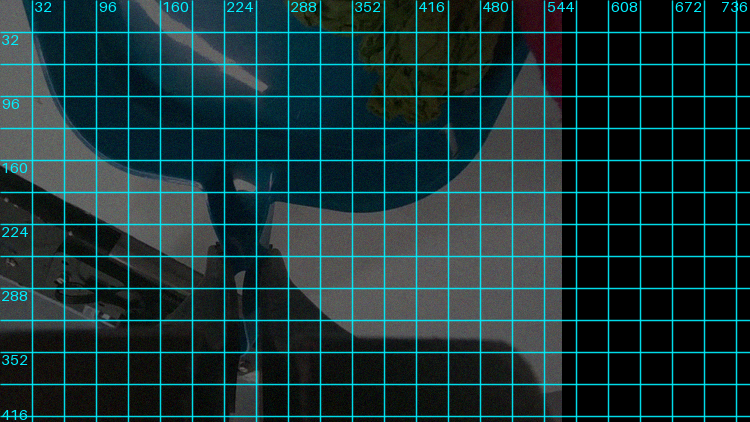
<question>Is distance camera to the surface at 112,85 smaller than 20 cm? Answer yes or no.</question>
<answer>Yes.</answer>
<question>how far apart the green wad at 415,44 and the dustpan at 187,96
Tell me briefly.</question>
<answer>Just about 6.8 cm.</answer>
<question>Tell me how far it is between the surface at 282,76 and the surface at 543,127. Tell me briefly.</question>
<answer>About 11.1 cm.</answer>
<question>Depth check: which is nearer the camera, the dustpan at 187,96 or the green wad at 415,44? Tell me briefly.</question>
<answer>Looks like the green wad.</answer>
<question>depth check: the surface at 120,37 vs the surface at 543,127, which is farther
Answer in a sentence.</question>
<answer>I'd go with the surface at 543,127.</answer>
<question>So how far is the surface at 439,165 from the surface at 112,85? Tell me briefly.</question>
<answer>Looks like 10.1 cm.</answer>
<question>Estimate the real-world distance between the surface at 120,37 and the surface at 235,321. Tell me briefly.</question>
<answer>Approximately 9.2 cm.</answer>
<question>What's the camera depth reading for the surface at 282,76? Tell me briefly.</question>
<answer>Maybe 11.5 cm.</answer>
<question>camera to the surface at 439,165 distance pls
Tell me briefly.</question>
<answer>Depth: 10.6 cm.</answer>
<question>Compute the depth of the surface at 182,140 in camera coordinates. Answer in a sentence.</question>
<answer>The surface at 182,140 sits about 11.9 cm away.</answer>
